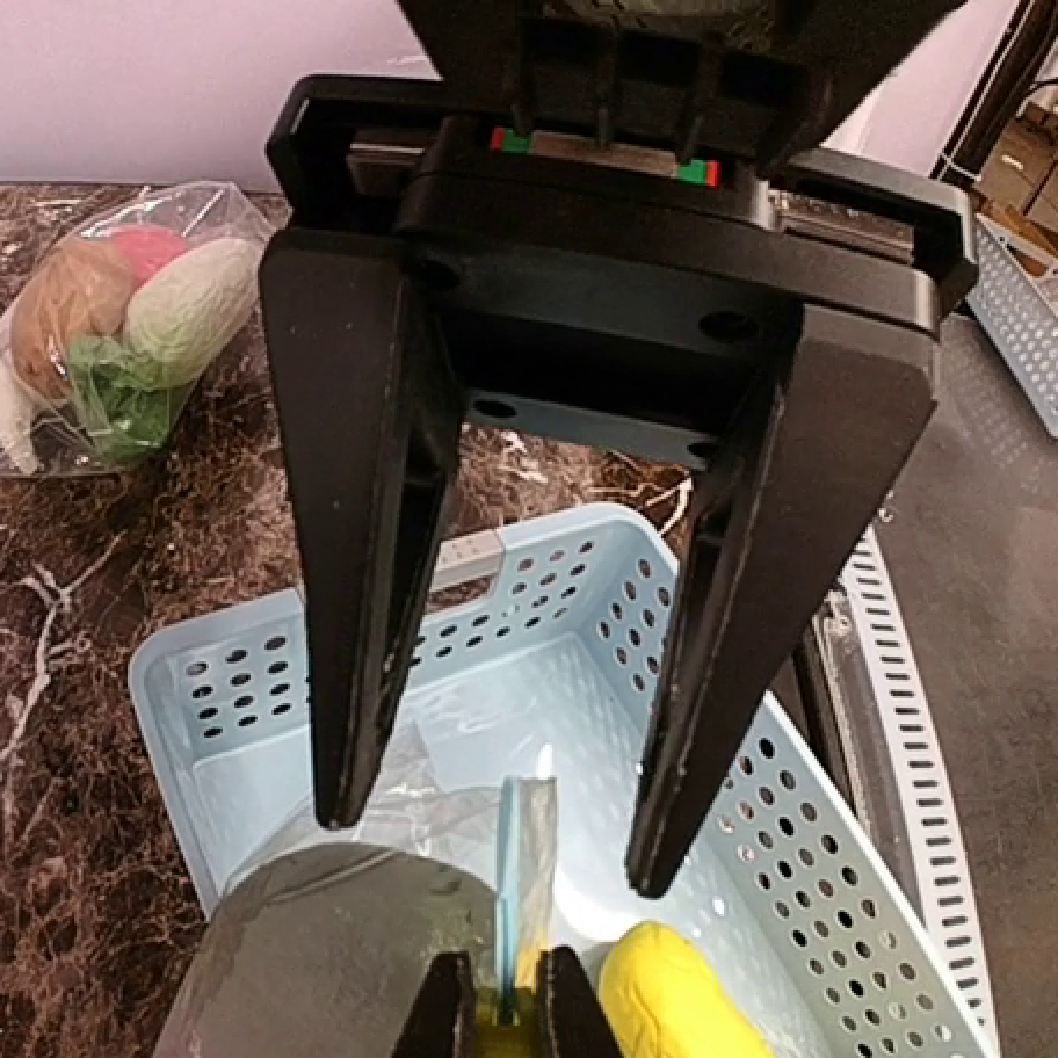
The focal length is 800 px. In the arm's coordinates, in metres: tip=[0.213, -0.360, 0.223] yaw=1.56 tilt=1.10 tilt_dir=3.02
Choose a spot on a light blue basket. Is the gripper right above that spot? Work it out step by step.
Light blue basket: at (857, 931)
Spot straight below the gripper: (507, 981)
Offset right in the image ≈ 0.170 m
Offset up in the image ≈ 0.033 m
Image right, in the arm's axes = (cos(yaw), sin(yaw)) = (cos(1.56), sin(1.56)) = (0.011, 1.000)
Image up, in the arm's axes = (-sin(yaw), cos(yaw)) = (-1.000, 0.011)
Move = offset right × image right + offset up × image up = 0.170 × (0.011, 1.000) + 0.033 × (-1.000, 0.011) = (-0.031, 0.170) m
Target = tip + move = (0.213, -0.360) + (-0.031, 0.170) = (0.182, -0.190) m
Distance to move = √((-0.031)² + 0.170²) = 0.173 m
Lined up (within 0.02 m)? 0.173 ≥ 0.02, so no
